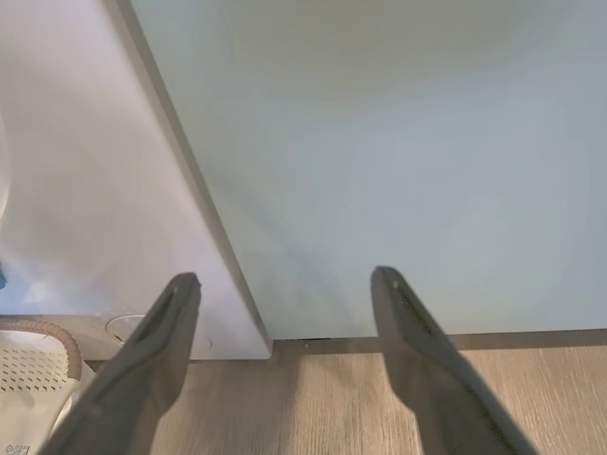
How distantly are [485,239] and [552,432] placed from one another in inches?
10.28

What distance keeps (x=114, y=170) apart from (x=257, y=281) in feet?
0.473

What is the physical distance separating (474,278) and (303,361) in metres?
0.241

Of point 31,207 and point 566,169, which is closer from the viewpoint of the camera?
point 566,169

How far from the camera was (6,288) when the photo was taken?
36.8 cm

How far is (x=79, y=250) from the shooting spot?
12.53 inches

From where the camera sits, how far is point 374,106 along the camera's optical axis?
216 mm

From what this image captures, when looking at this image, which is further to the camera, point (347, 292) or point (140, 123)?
point (347, 292)

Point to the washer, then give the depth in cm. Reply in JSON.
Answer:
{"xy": [24, 135], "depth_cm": 23.3}

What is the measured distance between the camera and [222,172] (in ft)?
0.829

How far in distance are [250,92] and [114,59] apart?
0.223 ft

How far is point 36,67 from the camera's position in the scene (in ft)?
0.659

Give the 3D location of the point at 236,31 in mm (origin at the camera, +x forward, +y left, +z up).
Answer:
(187, 30, 89)

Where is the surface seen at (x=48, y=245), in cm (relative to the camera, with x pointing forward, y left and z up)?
(31.4, 19.8, -1.5)

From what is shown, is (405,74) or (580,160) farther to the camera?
(580,160)

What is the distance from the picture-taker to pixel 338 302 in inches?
14.37

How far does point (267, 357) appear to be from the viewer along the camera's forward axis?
0.470m

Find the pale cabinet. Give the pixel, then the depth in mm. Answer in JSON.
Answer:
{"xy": [467, 94], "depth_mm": 210}

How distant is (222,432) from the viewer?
17.82 inches
